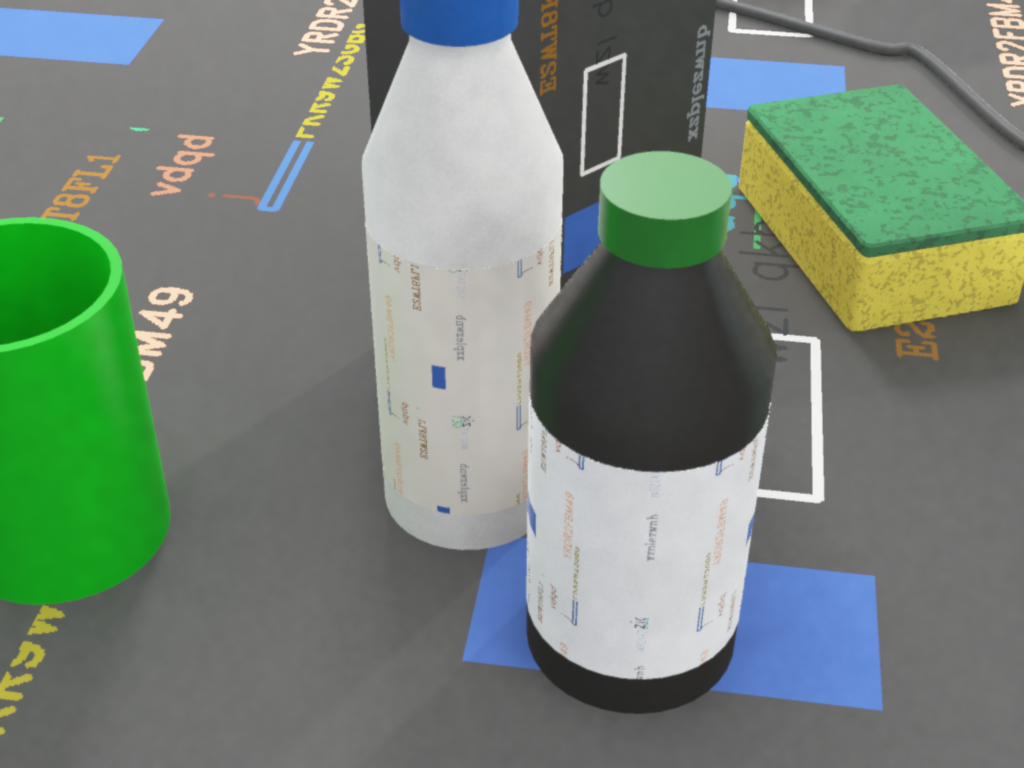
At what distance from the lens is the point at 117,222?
0.600 meters

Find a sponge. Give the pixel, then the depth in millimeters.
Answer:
(883, 206), 537 millimeters

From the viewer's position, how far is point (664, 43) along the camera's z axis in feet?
1.541

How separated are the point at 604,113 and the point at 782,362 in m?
0.121

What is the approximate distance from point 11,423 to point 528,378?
0.143 meters

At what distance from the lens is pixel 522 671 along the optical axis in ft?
1.365

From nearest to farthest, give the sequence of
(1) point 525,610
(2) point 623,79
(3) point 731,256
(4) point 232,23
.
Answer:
(1) point 525,610 → (2) point 623,79 → (3) point 731,256 → (4) point 232,23

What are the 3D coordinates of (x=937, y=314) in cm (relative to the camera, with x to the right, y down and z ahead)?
(15.9, -2.6, 54.6)

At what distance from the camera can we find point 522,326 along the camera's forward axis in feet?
1.334

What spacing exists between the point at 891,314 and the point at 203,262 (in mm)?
266

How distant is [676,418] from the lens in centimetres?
33.8

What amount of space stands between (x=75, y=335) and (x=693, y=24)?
0.727ft

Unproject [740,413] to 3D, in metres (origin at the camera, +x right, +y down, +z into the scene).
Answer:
(0.054, 0.007, 0.345)

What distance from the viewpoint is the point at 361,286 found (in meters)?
0.565

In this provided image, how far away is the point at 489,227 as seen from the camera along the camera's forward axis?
0.381 metres

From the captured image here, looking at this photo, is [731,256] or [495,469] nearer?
[495,469]

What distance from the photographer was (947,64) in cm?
71.4

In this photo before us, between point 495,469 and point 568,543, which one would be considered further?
point 495,469
